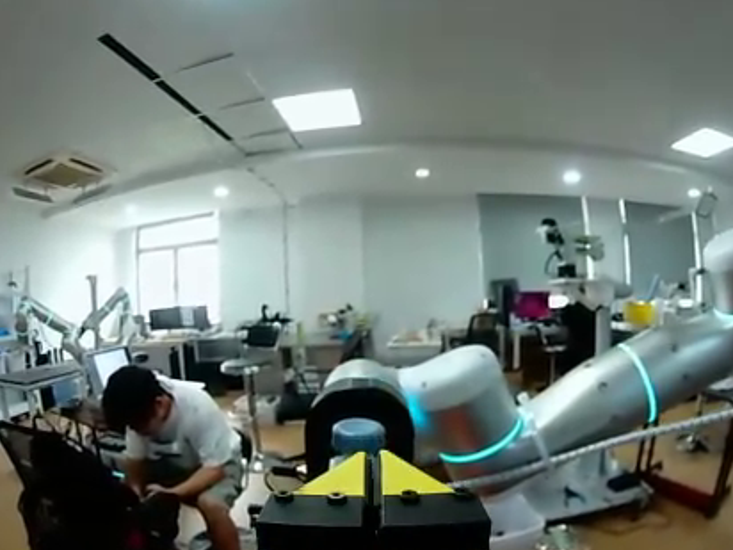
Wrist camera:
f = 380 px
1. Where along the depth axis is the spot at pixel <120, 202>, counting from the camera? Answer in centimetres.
383 centimetres
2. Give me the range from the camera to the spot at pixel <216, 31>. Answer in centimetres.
160 centimetres
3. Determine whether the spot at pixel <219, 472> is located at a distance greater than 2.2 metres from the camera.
no
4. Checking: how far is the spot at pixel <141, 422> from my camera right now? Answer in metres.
1.05 metres
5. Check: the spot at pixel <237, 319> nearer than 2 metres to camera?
no
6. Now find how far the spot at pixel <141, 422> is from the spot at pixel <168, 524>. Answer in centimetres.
36 centimetres
